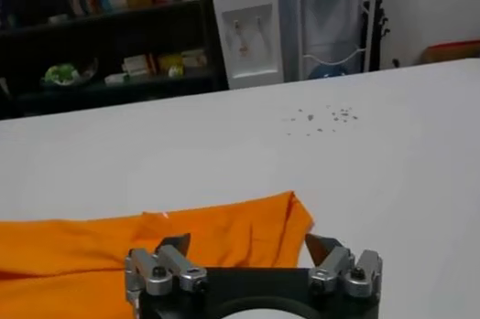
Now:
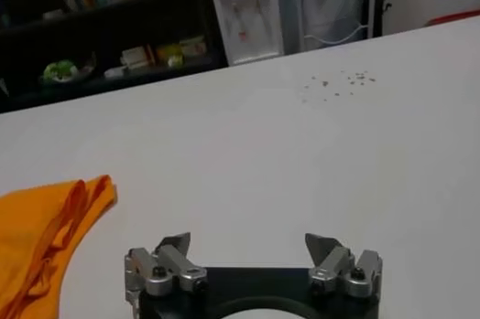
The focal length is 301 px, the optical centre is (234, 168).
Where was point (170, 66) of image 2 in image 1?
[171, 76]
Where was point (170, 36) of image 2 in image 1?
[173, 46]
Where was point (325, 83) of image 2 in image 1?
[310, 117]
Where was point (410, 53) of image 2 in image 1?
[396, 92]
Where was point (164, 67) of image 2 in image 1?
[164, 76]
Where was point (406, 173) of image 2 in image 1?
[377, 216]
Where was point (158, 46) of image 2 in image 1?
[160, 55]
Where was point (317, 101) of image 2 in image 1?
[303, 135]
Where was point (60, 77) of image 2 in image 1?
[61, 80]
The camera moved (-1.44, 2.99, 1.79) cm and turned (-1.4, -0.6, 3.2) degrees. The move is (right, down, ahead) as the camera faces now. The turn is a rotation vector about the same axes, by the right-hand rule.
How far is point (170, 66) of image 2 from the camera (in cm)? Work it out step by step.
In image 1: (171, 76)
Lens distortion: small
Without the rotation = (171, 76) rotated by (1.4, 0.6, -3.2) degrees = (169, 72)
Disparity in y = 72 − 66 = 6 px, too small to triangulate
Depth ≈ 171.2 cm
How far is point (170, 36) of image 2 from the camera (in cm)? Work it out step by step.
In image 1: (173, 46)
Lens distortion: small
Without the rotation = (173, 46) rotated by (1.4, 0.6, -3.2) degrees = (169, 41)
Disparity in y = 41 − 36 = 5 px, too small to triangulate
Depth ≈ 184.1 cm
